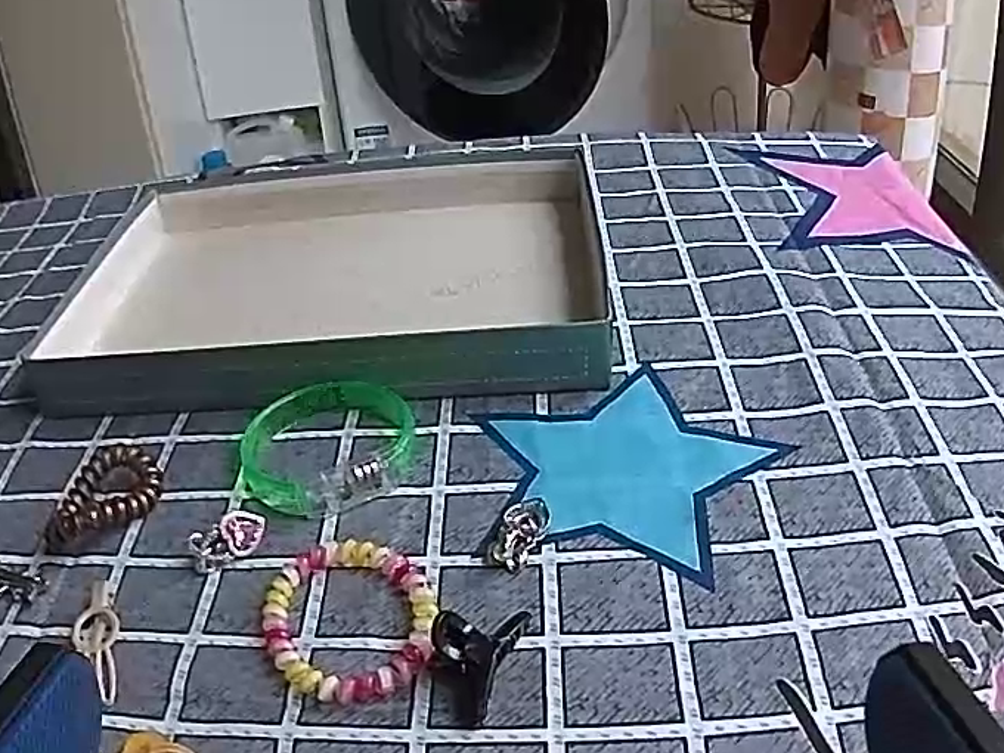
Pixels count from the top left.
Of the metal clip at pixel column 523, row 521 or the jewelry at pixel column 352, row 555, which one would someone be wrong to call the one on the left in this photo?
the metal clip
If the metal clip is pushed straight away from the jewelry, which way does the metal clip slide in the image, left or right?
right
